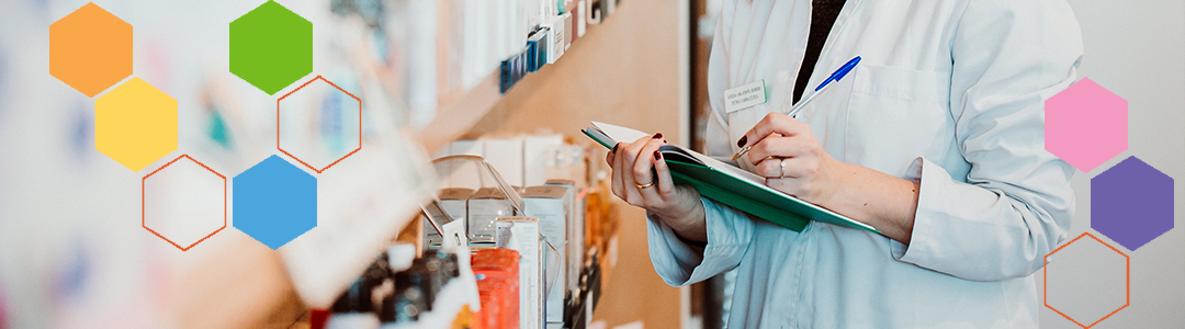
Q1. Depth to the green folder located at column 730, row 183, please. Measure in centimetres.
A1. Around 64.3cm

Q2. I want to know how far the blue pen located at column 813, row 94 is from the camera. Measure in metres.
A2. Around 0.660m

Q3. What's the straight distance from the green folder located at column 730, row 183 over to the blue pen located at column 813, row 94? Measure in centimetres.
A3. Around 9.8cm

